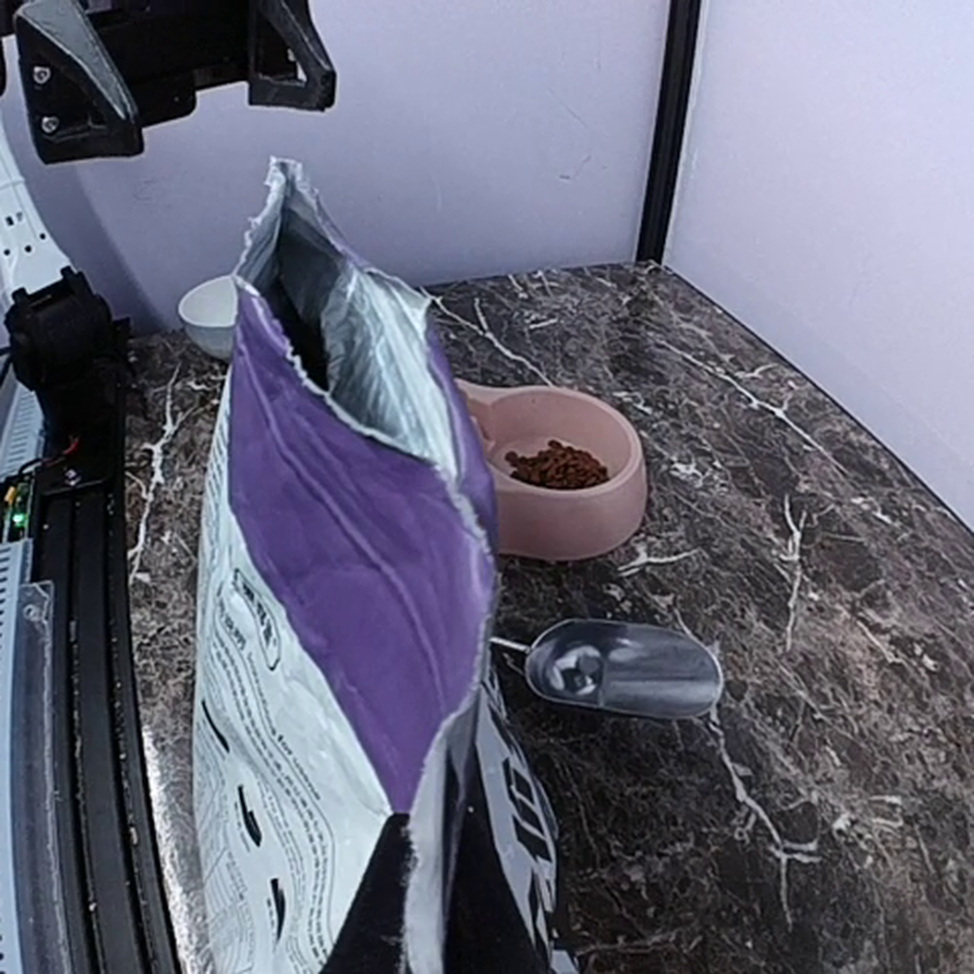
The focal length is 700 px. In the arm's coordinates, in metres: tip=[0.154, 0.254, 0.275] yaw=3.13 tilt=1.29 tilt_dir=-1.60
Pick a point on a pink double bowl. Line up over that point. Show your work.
Pink double bowl: pixel (552, 526)
Spot straight below the gripper: (434, 842)
Gap right in the picture ≈ 0.093 m
Gap up in the picture ≈ 0.308 m
Picture right, in the arm's axes = (cos(yaw), sin(yaw)) = (cos(3.13), sin(3.13)) = (-1.000, 0.012)
Picture up, in the arm's axes = (-sin(yaw), cos(yaw)) = (-0.012, -1.000)
Move = gap right × picture right + gap up × picture up = 0.093 × (-1.000, 0.012) + 0.308 × (-0.012, -1.000) = (-0.097, -0.307) m
New position = tip + move = (0.154, 0.254) + (-0.097, -0.307) = (0.057, -0.053) m
Length of the move = √((-0.097)² + (-0.307)²) = 0.322 m
Lined up before moving (within 0.02 m)? 0.322 ≥ 0.02, so no
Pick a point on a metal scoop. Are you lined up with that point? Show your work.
Metal scoop: pixel (615, 668)
Spot straight below the gripper: (434, 842)
Gap right in the picture ≈ 0.112 m
Gap up in the picture ≈ 0.178 m
Picture right, in the arm's axes = (cos(yaw), sin(yaw)) = (cos(3.13), sin(3.13)) = (-1.000, 0.012)
Picture up, in the arm's axes = (-sin(yaw), cos(yaw)) = (-0.012, -1.000)
Move = gap right × picture right + gap up × picture up = 0.112 × (-1.000, 0.012) + 0.178 × (-0.012, -1.000) = (-0.114, -0.177) m
New position = tip + move = (0.154, 0.254) + (-0.114, -0.177) = (0.040, 0.077) m
Length of the move = √((-0.114)² + (-0.177)²) = 0.211 m
Lined up (within 0.02 m)? 0.211 ≥ 0.02, so no
